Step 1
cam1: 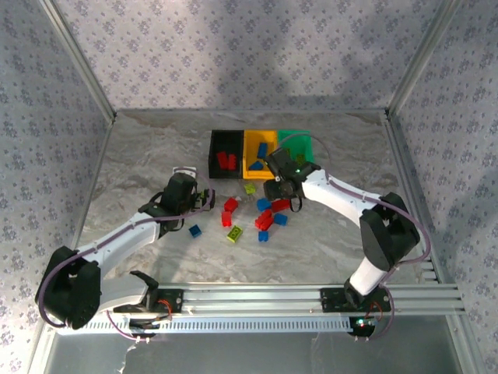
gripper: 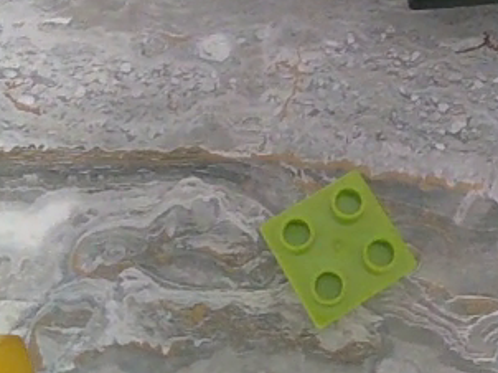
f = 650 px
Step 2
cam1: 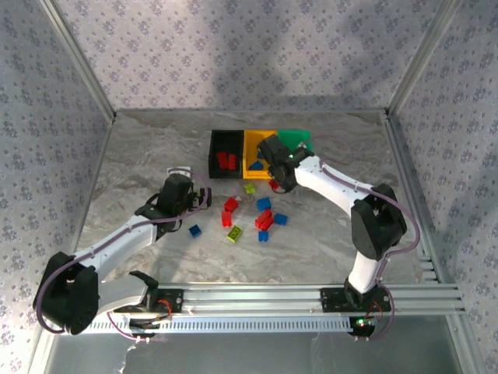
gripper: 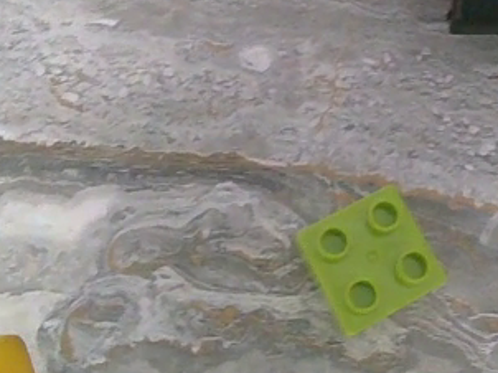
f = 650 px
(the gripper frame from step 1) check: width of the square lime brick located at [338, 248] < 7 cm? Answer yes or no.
yes
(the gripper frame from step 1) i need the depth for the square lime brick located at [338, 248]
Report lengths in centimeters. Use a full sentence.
The square lime brick located at [338, 248] sits 17.4 cm from the camera.
